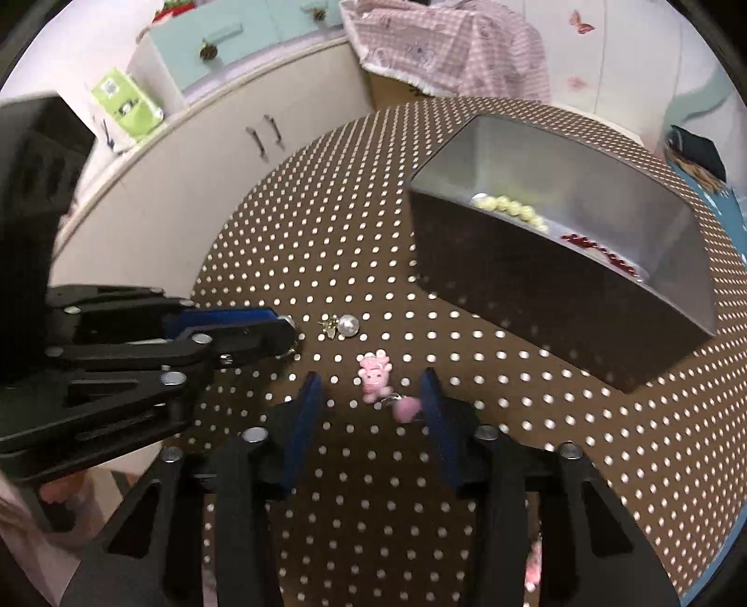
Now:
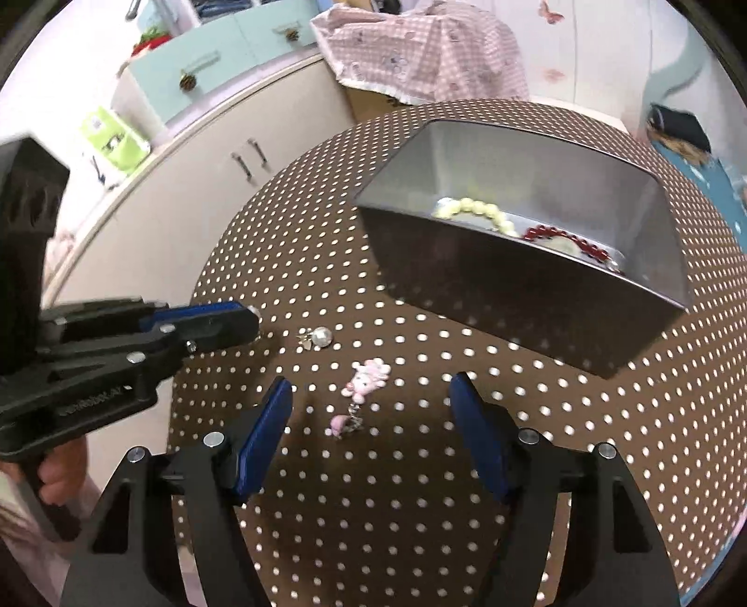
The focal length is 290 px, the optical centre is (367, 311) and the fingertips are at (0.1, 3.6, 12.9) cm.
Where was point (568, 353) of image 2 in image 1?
[594, 364]
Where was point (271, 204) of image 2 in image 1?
[292, 180]
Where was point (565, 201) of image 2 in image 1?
[598, 213]
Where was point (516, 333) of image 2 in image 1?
[547, 339]
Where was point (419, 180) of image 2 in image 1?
[461, 173]
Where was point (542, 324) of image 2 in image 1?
[573, 333]
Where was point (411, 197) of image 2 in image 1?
[451, 188]
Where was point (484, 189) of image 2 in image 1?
[521, 190]
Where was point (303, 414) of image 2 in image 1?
[323, 408]
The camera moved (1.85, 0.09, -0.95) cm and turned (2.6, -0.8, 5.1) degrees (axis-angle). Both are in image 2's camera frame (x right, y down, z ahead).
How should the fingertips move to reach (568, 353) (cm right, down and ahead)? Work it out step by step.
Same point in image 1: (594, 364)
Lens distortion: too large to triangulate
Depth by eye ≈ 11.3 cm
Right of the camera ≈ 9.6 cm
Down from the camera ≈ 2.0 cm
Offset = (right, down, depth) − fingertips = (9.6, 2.0, 11.3) − (0.1, 3.6, 12.9) = (9.5, -1.6, -1.6) cm
Between the fingers? no
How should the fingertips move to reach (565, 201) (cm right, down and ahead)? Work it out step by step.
Same point in image 1: (598, 213)
Lens distortion: too large to triangulate
Depth by eye ≈ 14.0 cm
Right of the camera ≈ 12.3 cm
Down from the camera ≈ -6.8 cm
Offset = (right, down, depth) − fingertips = (12.3, -6.8, 14.0) − (0.1, 3.6, 12.9) = (12.2, -10.4, 1.1) cm
Between the fingers? no
